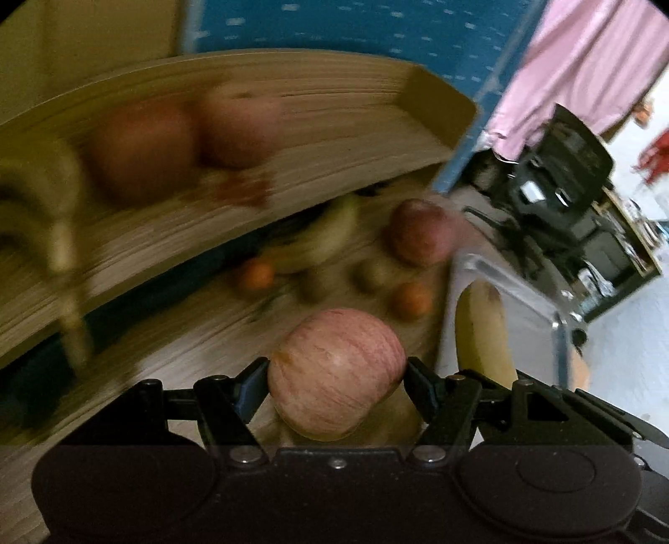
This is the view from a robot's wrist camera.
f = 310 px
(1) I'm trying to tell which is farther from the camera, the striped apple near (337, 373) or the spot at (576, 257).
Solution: the spot at (576, 257)
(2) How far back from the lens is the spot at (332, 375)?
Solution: It's about 11.9 centimeters away.
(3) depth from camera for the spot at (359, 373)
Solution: The spot at (359, 373) sits about 12.1 centimeters away.
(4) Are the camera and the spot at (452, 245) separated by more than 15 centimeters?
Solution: yes
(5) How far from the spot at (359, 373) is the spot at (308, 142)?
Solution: The distance is about 20.2 centimeters.
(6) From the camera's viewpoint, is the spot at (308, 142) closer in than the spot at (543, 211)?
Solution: yes
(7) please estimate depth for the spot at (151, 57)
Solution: 13.6 centimeters from the camera.
